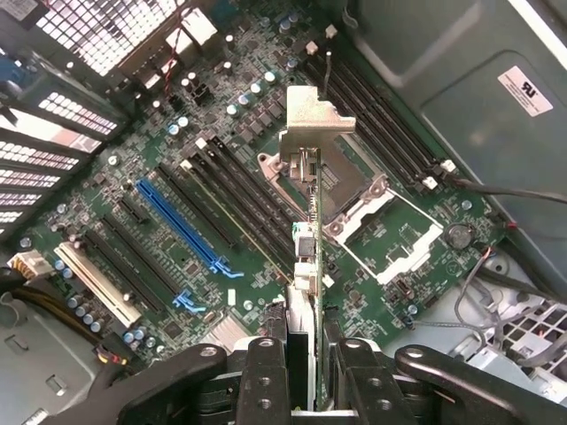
Find the distance between the point at x=532, y=398 and the CPU socket @ x=342, y=184. Measure in centimetres. Format: JSON

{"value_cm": 22}

Range to the motherboard @ x=177, y=230 (centimetres)? Format: JSON

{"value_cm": 28}

Please compute the straight-line distance between the point at x=58, y=255 and the motherboard @ x=177, y=230. Measure in centimetres. Format: JSON

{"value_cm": 10}

Between the point at x=341, y=227 and the point at x=366, y=360, what's the distance (centimetres)? Format: JSON

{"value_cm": 19}

What distance separates the point at x=228, y=288 from the point at x=65, y=185 (centimetres)? Format: JSON

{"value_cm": 16}

Estimate the distance from the camera to the CPU socket @ x=342, y=184. Measure in centimetres. Format: JSON

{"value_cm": 29}

Distance of the point at x=516, y=261 from the lens (centimetres)? Format: JSON

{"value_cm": 32}

What's the camera depth reading for the point at x=65, y=185 (centimetres)? Format: JSON

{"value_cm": 29}

